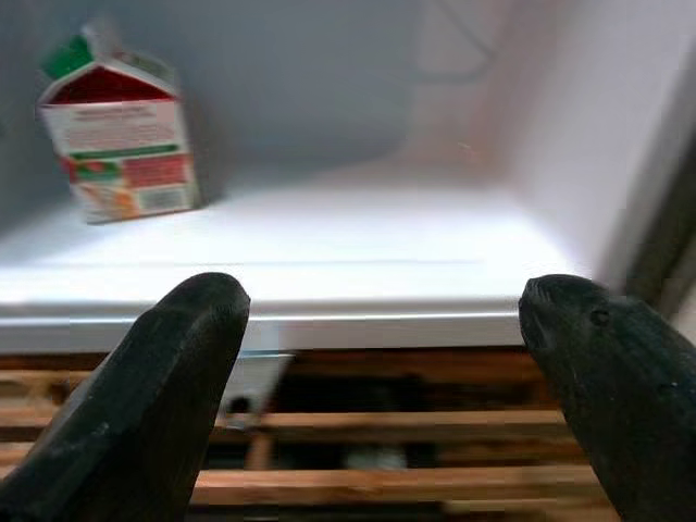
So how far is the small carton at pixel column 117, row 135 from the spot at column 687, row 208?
~28.0 centimeters.
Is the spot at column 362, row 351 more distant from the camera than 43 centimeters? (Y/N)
N.
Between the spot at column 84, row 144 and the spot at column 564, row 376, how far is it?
~26.0 centimeters.
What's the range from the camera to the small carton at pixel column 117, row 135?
~24.3 centimeters.
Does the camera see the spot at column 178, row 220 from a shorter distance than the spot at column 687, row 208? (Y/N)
N.
